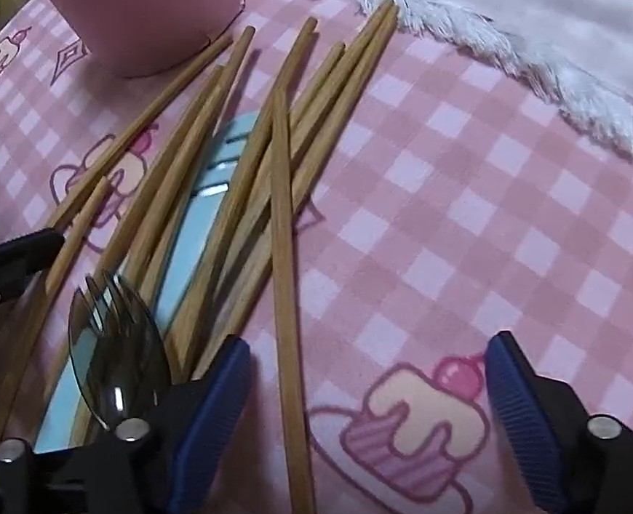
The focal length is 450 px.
depth from camera for point (369, 444)
1. 6.8 in
2. 4.7 in
Answer:
2
Could you estimate how far the white fringed cloth seen at (584, 19) is from the camera?
1. 5.6 in
2. 1.3 in
3. 3.5 in
4. 2.1 in
Answer:
1
For this image, determine the depth of the spork seen at (119, 352).
1. 4.6 in
2. 7.4 in
Answer:
1
